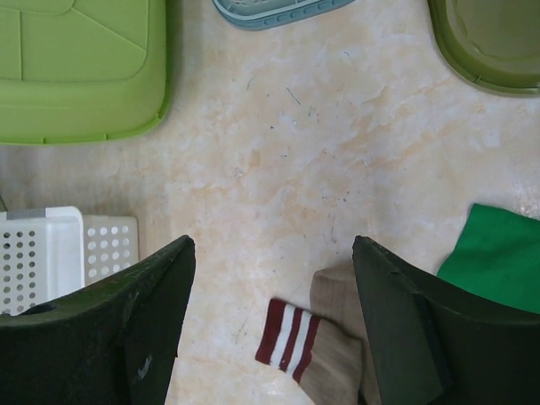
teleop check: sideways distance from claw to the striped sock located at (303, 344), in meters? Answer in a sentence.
The TCP must translate sideways to align with the striped sock located at (303, 344), by 0.022 m right.
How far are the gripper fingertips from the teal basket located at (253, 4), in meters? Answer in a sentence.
The separation between the fingertips and the teal basket located at (253, 4) measures 0.300 m.
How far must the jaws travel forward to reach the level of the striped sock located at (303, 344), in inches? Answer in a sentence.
The forward distance from the fingertips along the approach axis to the striped sock located at (303, 344) is 1.0 in.
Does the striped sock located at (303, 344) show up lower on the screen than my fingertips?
Yes.
